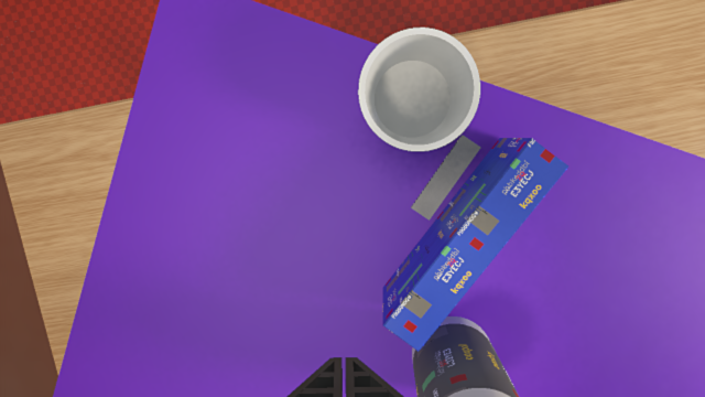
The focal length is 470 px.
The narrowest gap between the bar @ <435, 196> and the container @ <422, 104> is 14 mm.
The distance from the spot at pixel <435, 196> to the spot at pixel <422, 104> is 72 mm.
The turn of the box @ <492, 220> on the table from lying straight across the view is 54 degrees.
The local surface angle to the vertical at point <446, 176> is 90 degrees.
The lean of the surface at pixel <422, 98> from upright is 90 degrees.
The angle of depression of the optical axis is 82 degrees.
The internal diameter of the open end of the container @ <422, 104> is 67 mm.
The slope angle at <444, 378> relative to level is 90 degrees.
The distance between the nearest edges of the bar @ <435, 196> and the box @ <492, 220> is 5 mm.
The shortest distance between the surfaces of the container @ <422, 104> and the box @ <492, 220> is 34 mm.
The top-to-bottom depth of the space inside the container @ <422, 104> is 68 mm.
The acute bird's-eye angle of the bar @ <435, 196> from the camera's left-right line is 56 degrees.
